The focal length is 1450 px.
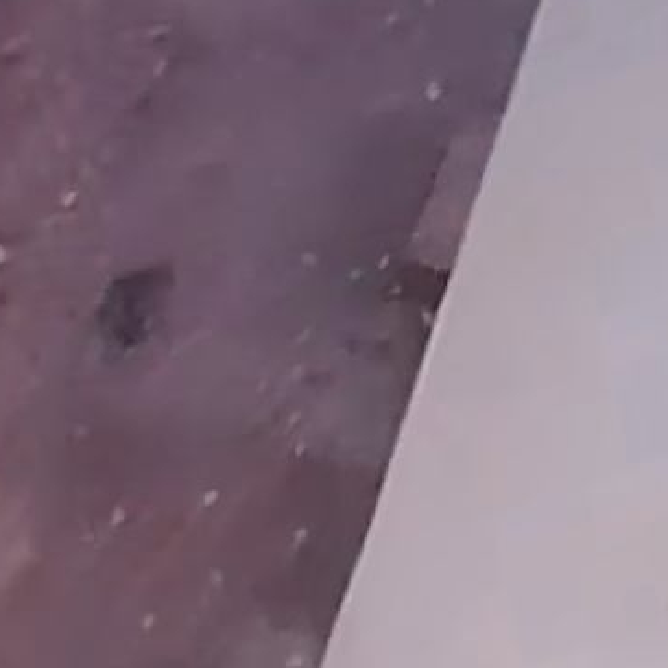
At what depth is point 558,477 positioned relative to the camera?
14.64 inches

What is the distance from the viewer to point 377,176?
1.594 metres

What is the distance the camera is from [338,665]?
1.130ft

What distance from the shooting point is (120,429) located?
1466 millimetres

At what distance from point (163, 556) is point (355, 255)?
38.0 centimetres

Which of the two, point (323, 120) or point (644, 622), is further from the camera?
point (323, 120)

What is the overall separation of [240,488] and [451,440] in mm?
1045

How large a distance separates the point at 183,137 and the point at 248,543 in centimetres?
51.5

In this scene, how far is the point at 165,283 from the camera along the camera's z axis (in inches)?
61.35

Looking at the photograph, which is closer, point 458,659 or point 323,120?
point 458,659

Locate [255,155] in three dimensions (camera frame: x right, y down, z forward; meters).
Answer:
(-0.088, -0.203, 1.664)

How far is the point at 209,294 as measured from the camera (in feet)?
5.117

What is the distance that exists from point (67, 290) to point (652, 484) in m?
1.235

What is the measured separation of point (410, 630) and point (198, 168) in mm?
1338

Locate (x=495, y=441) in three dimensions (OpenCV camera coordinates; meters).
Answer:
(0.042, 0.028, 0.374)

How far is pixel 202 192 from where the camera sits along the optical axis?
5.357ft

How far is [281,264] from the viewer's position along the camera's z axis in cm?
158.1

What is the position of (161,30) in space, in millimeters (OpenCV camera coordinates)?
(-196, -348, 1683)

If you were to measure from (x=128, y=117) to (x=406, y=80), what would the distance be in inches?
12.36

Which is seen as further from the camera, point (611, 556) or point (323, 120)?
point (323, 120)

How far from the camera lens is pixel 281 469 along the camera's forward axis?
55.04 inches
